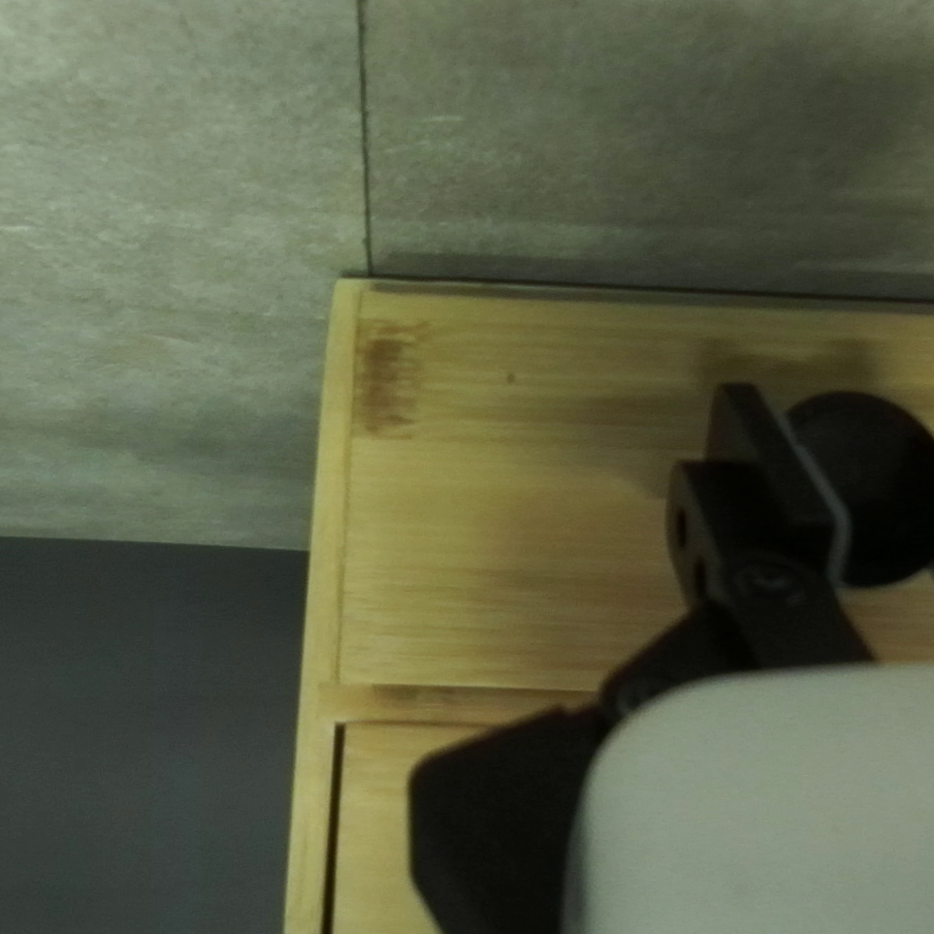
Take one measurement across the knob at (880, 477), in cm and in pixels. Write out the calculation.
Actual span ≈ 2.9 cm
Edges: (851, 392), (913, 573)
Apparent span = √((913 − 851)² + (573 − 392)²) = 191 px
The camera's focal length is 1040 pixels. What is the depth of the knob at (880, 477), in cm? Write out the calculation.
Depth = focal length × actual span ÷ apparent span = 1040 × 2.9 ÷ 191 = 15.8 cm
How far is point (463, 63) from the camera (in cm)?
14.4
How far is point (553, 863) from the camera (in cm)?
9.1
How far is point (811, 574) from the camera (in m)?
0.12
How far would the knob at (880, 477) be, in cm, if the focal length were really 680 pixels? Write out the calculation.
Depth = focal length × actual span ÷ apparent span = 680 × 2.9 ÷ 191 = 10.3 cm
